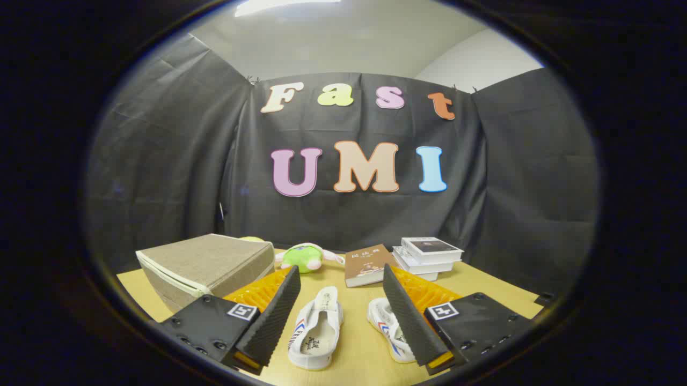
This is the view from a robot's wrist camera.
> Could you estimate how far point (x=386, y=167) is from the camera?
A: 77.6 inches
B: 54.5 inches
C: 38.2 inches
C: 38.2 inches
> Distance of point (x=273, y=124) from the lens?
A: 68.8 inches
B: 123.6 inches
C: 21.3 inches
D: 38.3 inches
D: 38.3 inches
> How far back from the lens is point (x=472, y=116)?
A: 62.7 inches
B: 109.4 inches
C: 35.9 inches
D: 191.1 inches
C: 35.9 inches
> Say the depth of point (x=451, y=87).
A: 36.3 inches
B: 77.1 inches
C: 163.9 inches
A: 36.3 inches
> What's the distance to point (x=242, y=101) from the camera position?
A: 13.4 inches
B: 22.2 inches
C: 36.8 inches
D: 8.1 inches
C: 36.8 inches
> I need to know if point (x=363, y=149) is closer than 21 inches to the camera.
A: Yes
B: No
B: No
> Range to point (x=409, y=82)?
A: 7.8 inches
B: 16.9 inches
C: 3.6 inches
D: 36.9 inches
D: 36.9 inches
